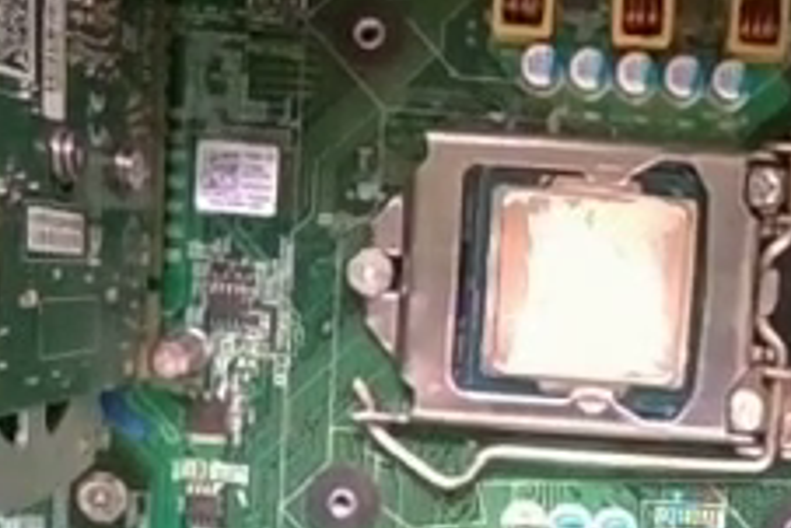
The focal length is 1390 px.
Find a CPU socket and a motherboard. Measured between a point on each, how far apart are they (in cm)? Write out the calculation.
CPU socket: pixel (561, 288), depth ≈ 21.9 cm
Motherboard: pixel (390, 138), depth ≈ 22.0 cm
Gap across the image ≈ 3.6 cm
Depth gap = 22.0 - 21.9 = 0.1 cm
Distance = √(gap across the image² + depth gap²) = √(3.6² + 0.1²) = 3.6 cm
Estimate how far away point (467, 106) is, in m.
0.220
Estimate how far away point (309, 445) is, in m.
0.226
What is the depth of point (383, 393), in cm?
22.5
